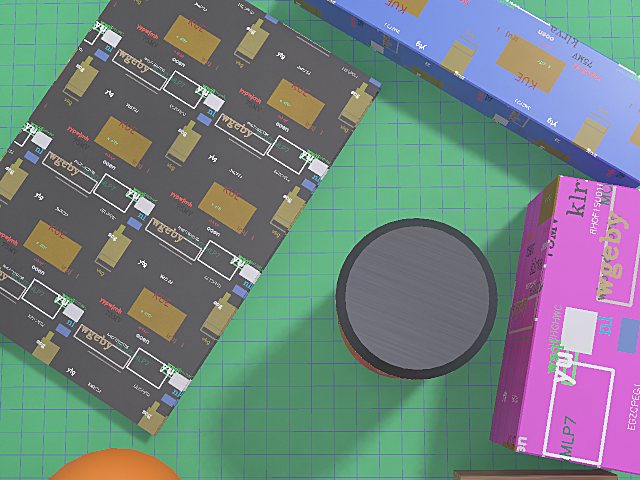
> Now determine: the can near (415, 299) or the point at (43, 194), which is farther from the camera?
the point at (43, 194)
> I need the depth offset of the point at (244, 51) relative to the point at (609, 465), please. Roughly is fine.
10 centimeters
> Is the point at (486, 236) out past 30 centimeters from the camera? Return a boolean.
true
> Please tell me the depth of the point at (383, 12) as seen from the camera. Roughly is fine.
51 centimeters
